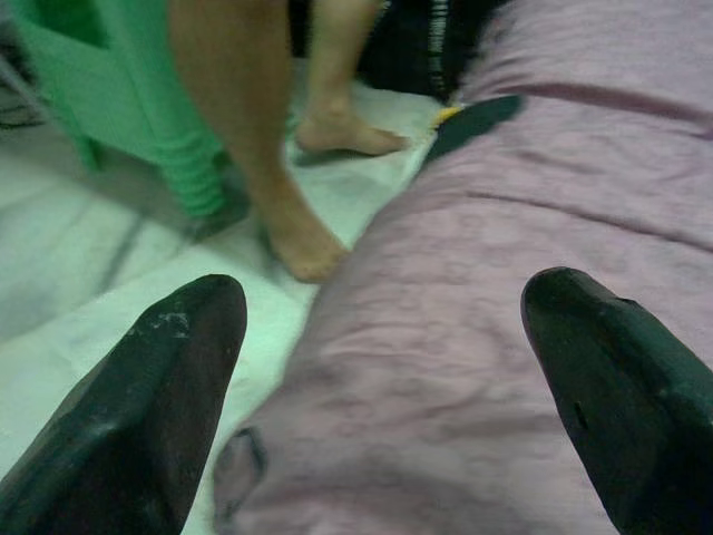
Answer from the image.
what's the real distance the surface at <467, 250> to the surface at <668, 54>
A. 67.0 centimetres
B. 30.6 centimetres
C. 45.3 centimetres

B

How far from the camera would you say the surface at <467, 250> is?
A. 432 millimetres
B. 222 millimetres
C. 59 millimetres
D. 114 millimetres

B

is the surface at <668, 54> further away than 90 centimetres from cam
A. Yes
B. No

B

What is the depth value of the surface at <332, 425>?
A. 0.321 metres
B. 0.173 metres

B

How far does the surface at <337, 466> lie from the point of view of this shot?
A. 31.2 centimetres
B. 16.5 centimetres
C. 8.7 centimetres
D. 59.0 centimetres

B

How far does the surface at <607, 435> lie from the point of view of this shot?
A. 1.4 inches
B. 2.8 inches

B

